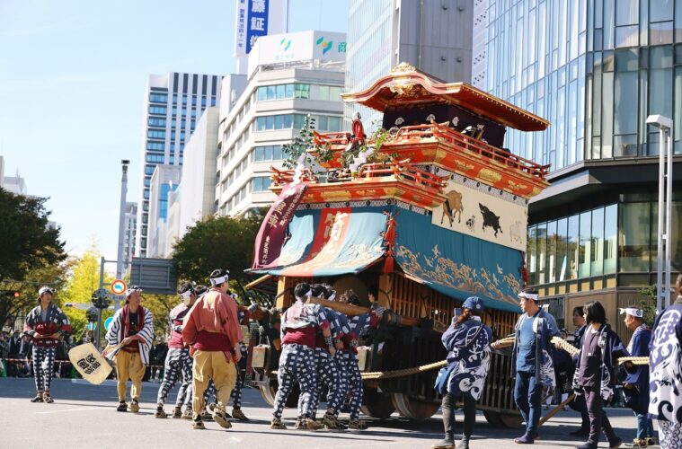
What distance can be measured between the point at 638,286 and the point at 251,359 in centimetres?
2566

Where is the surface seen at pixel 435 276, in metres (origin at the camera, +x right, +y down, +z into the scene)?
(1.64, 0.90, 18.92)

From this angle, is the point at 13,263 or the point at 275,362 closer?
the point at 275,362

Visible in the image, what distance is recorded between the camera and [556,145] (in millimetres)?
44281

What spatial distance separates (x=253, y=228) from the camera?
56.8m

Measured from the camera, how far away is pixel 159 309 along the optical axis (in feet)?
260

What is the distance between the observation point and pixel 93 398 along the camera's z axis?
21.2 meters

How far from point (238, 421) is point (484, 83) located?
39.4m

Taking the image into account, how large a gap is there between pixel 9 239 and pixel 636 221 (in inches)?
1018

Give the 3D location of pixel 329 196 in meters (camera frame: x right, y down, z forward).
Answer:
(-0.21, -0.51, 19.47)

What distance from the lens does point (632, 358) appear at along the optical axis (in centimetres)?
1321

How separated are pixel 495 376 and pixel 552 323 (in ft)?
11.2

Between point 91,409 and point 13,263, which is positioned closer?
point 91,409

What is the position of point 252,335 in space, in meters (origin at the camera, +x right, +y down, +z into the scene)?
(-1.51, 1.91, 18.75)

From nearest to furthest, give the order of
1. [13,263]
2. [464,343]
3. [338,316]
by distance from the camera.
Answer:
1. [464,343]
2. [338,316]
3. [13,263]

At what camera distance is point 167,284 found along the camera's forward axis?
163 feet

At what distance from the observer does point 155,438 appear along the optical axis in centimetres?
1247

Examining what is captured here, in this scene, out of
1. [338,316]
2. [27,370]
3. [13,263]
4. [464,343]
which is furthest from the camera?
[13,263]

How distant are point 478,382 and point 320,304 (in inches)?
119

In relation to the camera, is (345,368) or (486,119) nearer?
(345,368)

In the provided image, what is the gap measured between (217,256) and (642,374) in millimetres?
42718

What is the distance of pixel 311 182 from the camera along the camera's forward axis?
19.7m

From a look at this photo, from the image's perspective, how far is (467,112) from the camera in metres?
21.9
